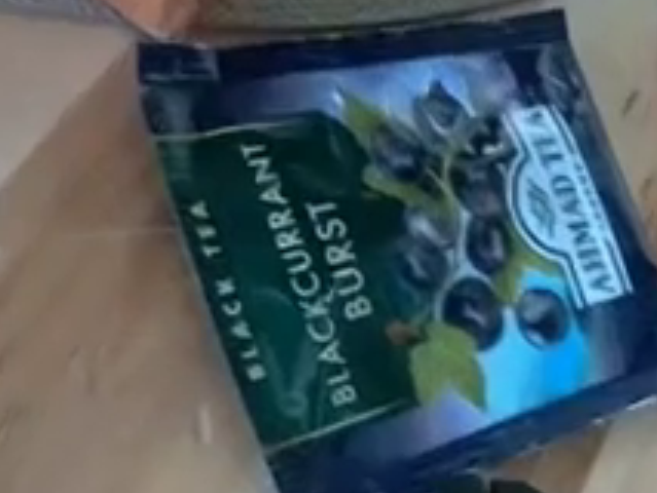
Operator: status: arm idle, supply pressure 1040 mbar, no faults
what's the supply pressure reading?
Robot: 1040 mbar
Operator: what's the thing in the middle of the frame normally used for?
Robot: It's used for brewing a cup of hot tea.
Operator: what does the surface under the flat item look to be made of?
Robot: light wood
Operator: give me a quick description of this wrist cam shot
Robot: A dark blue and green Ahmad Tea Blackcurrant Burst sachet lies turned sideways on a wooden-looking surface, with part of another object at the top edge.
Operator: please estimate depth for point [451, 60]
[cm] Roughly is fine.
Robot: Looks like 16 centimetres.
